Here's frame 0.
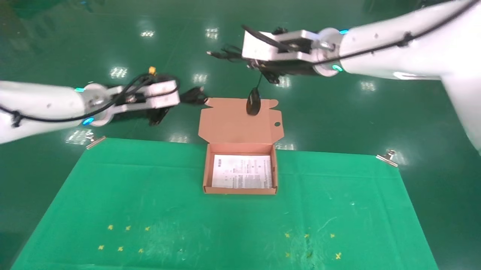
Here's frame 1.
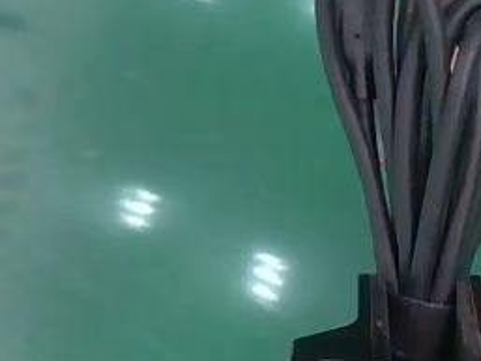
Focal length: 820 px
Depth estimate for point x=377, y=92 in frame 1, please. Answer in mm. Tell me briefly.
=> Looking through the camera, point x=377, y=92 in frame 1 is about 153 mm away.
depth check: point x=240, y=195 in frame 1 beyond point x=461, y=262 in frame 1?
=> yep
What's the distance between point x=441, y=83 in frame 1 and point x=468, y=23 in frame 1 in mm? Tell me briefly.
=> The 3D distance between point x=441, y=83 in frame 1 and point x=468, y=23 in frame 1 comes to 12 mm.
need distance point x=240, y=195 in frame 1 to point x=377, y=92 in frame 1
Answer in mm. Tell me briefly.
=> From point x=240, y=195 in frame 1 to point x=377, y=92 in frame 1 it is 580 mm.
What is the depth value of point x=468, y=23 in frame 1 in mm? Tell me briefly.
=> From the lens, point x=468, y=23 in frame 1 is about 147 mm away.
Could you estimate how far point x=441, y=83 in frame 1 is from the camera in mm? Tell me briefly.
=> From the lens, point x=441, y=83 in frame 1 is about 146 mm away.
